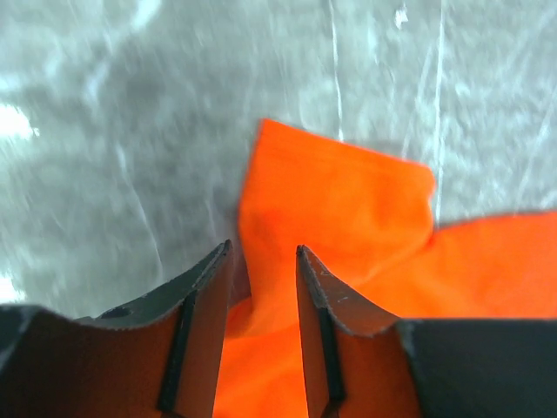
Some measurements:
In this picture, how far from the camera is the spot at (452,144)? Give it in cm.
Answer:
28.0 cm, roughly.
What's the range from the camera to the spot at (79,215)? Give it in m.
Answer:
Looks like 0.154 m.
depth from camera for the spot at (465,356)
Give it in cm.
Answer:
3.1 cm, roughly.
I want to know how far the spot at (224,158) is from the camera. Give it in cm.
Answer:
18.3 cm or so.
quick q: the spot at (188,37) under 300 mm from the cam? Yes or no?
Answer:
Yes
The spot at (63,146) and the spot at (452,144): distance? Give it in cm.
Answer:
Straight line: 27.5 cm.
